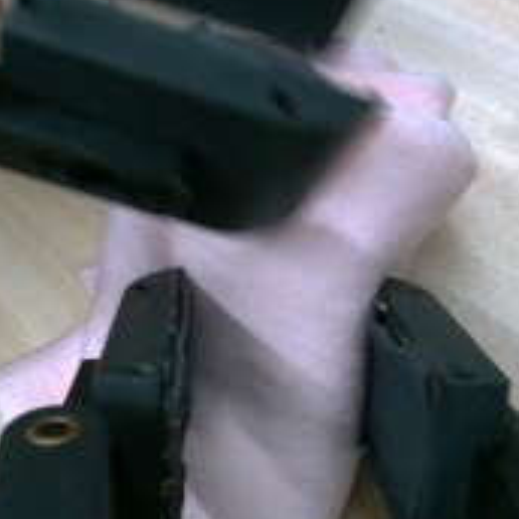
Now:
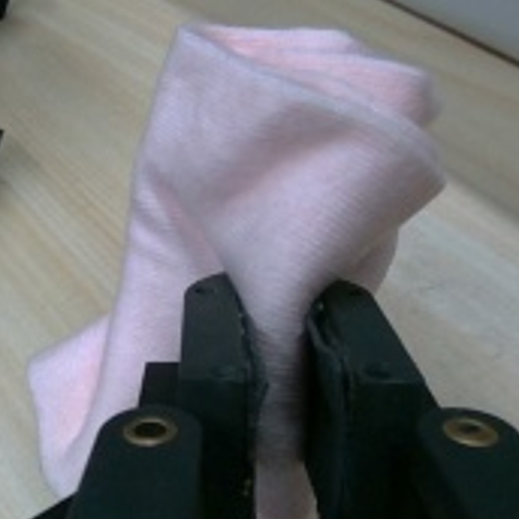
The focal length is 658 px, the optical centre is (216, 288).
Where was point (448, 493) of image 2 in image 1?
on the gripper
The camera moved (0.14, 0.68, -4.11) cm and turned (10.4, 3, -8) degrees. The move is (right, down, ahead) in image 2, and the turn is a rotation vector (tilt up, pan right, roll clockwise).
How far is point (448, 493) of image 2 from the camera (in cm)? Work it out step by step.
Same point in image 1: it moves with the camera, so can't triangulate
Depth ~ 6.1 cm
